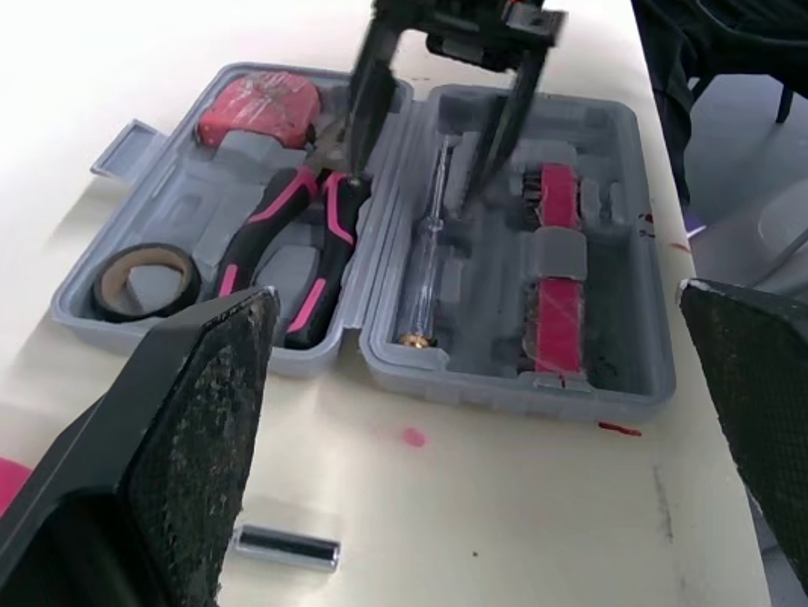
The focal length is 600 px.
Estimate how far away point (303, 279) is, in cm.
24.3
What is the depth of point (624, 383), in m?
0.225
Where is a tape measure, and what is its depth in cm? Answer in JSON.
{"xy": [257, 109], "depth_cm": 31.4}
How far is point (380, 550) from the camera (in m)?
0.189
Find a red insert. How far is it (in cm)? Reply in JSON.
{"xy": [559, 326], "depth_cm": 23.2}
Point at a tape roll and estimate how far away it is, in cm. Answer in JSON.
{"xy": [138, 309], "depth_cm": 22.8}
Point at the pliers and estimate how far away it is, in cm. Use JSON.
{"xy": [339, 226], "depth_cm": 26.0}
